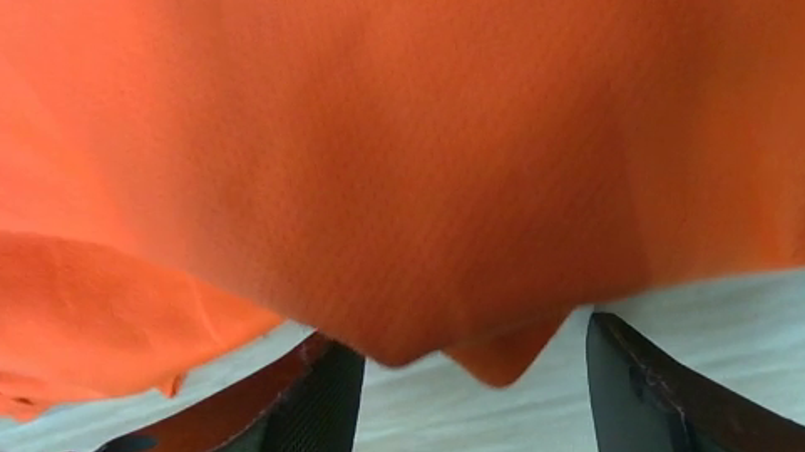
The orange cloth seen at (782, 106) is on the left or the right of the end effector?
right
i need the depth for the orange cloth
[centimeters]
approx. 10.2 centimeters
